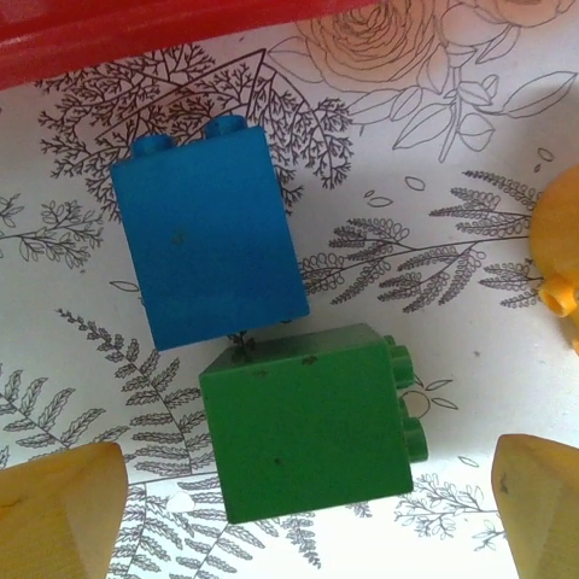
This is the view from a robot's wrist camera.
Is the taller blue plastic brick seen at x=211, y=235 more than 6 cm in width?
no
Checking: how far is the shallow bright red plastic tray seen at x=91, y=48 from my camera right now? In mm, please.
It's about 93 mm away.
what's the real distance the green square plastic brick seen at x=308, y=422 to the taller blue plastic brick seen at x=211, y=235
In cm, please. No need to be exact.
Around 4 cm, point to point.
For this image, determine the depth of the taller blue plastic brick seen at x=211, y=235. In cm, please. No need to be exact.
The camera is 9 cm from the taller blue plastic brick seen at x=211, y=235.
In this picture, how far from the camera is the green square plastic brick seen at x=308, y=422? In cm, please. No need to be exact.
The depth is 9 cm.
